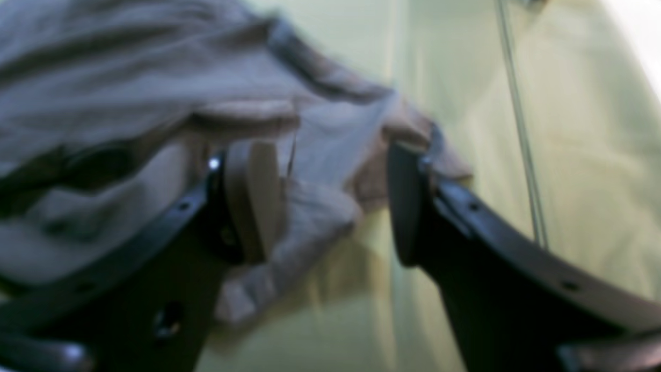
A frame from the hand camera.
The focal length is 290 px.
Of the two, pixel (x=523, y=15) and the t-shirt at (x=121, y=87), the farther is pixel (x=523, y=15).
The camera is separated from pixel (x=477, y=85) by 31.4 cm.
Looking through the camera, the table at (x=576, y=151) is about 28.1 cm away.
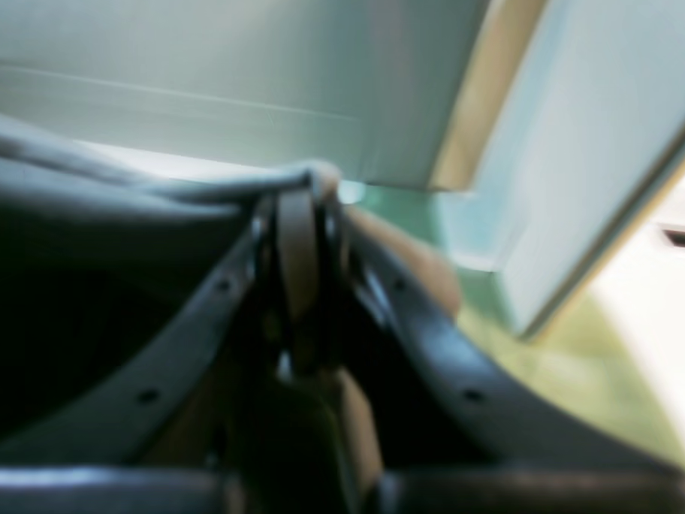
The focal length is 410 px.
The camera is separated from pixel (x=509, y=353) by 40.9 cm.
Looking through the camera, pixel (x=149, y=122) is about 54.0 cm away.
